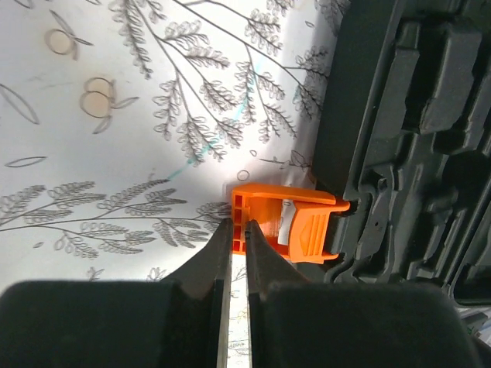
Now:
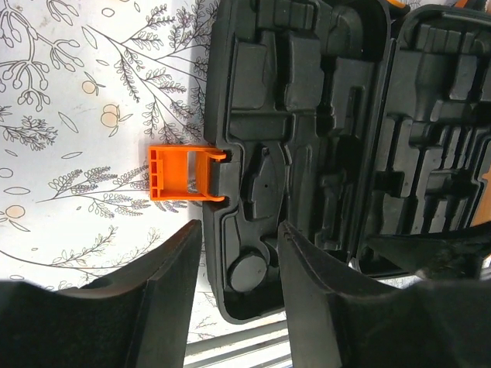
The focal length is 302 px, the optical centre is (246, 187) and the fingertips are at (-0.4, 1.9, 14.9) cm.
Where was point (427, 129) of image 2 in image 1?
out of view
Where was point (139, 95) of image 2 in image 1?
[152, 66]
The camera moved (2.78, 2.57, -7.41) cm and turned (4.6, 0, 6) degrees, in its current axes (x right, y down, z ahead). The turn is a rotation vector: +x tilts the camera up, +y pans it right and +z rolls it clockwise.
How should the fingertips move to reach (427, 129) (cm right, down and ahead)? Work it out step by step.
Match in image 1: out of view, so can't triangulate
Estimated depth ≈ 29.8 cm
Right of the camera ≈ 18.2 cm
Down from the camera ≈ -5.8 cm
Offset = (right, down, depth) − fingertips = (18.2, -5.8, 29.8) − (-0.4, 1.9, 14.9) = (18.6, -7.7, 14.9) cm
Between the fingers? no
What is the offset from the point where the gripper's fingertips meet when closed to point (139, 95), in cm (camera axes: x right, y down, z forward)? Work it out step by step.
Match in image 1: (152, 66)
Lens distortion: small
With the camera's turn undone = (152, 66) rotated by (-4.6, 0, -6) degrees = (144, 103)
Shift in y = 103 − 95 = 8 px, too small to triangulate
Estimated depth ≈ 18.2 cm
Right of the camera = (x − centre x) × depth ÷ focal length = (139 − 246) × 18.2 ÷ 302 = -6.4 cm
Down from the camera = (y − centre y) × depth ÷ focal length = (95 − 187) × 18.2 ÷ 302 = -5.5 cm
Offset = (right, down, depth) − fingertips = (-6.4, -5.5, 18.2) − (-0.4, 1.9, 14.9) = (-6.0, -7.4, 3.3) cm
Between the fingers? no
